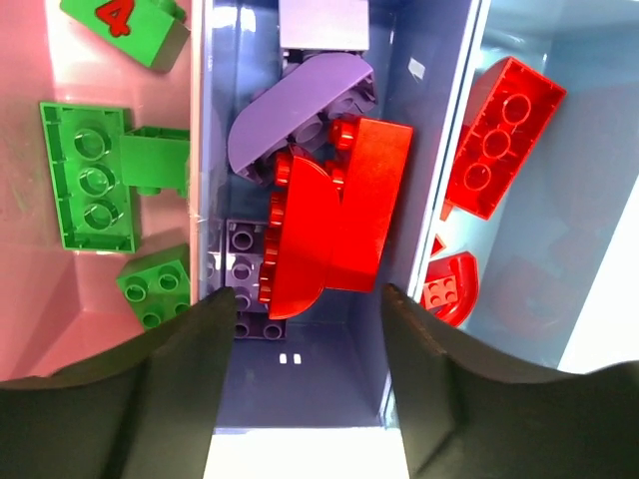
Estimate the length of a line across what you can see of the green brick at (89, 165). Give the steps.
True span ≈ 6.3 cm
Opposite edges: (84, 106), (97, 249)
Apparent span = sqrt((97 - 84)^2 + (249 - 106)^2) = 144 px
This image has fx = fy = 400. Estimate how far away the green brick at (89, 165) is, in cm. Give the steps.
Depth = focal length * true span / apparent span = 400 * 6.3 / 144 = 17.5 cm
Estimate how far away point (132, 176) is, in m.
0.152
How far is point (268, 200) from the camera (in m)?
0.181
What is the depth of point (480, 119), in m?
0.170
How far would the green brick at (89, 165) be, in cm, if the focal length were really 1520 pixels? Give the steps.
Depth = focal length * true span / apparent span = 1520 * 6.3 / 144 = 66.5 cm
